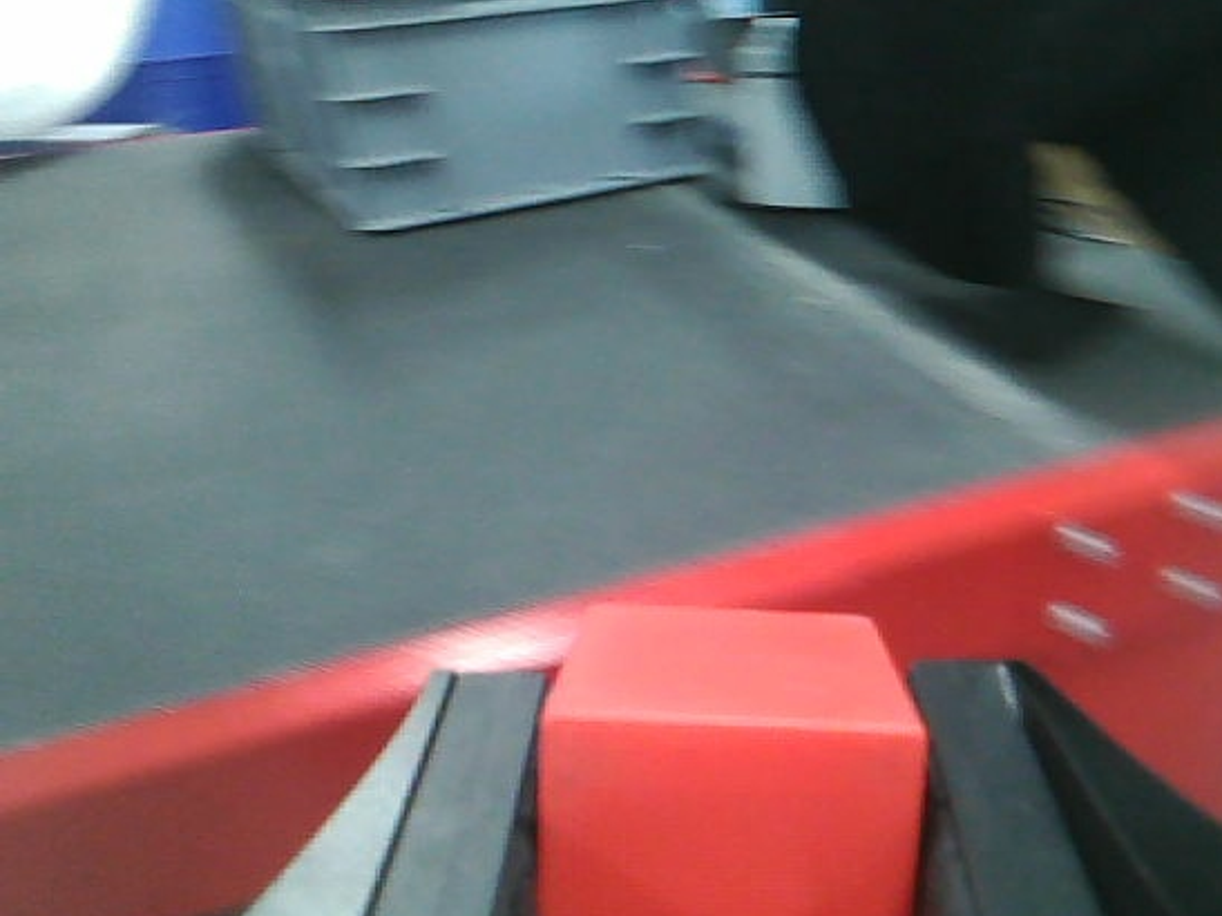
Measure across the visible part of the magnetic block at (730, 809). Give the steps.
True size ≈ 3.3 cm
Opposite edges: (539, 809), (921, 809)
Apparent size = 921 - 539 = 382 px
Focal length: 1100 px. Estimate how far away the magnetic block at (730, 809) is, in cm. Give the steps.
Distance = focal length * true size / apparent size = 1100 * 3.3 / 382 = 9.5 cm
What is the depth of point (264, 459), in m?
0.74
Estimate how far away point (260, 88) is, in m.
1.27
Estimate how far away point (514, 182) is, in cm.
124.4
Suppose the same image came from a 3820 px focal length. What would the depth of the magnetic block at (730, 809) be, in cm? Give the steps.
Distance = focal length * true size / apparent size = 3820 * 3.3 / 382 = 33.0 cm
